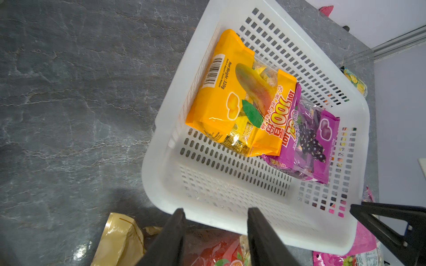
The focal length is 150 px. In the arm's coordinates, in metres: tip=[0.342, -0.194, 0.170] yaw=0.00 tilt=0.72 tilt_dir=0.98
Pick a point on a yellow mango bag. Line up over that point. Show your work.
Yellow mango bag: pixel (230, 98)
Spot straight below the gripper: (186, 189)
Gap right in the image ~ 0.061 m
Gap up in the image ~ 0.102 m
Image right, in the arm's axes = (cos(yaw), sin(yaw)) = (cos(0.00), sin(0.00)) = (1.000, 0.000)
Image up, in the arm's axes = (-sin(yaw), cos(yaw)) = (0.000, 1.000)
Move = gap right * image right + gap up * image up = 0.061 * (1.000, 0.000) + 0.102 * (0.000, 1.000) = (0.061, 0.102) m
Goal = tip + move = (0.342, -0.194) + (0.061, 0.102) = (0.403, -0.092) m
Length of the move = sqrt(0.061**2 + 0.102**2) = 0.119 m
Lined up before the move (within 0.02 m)? 0.119 >= 0.02, so no
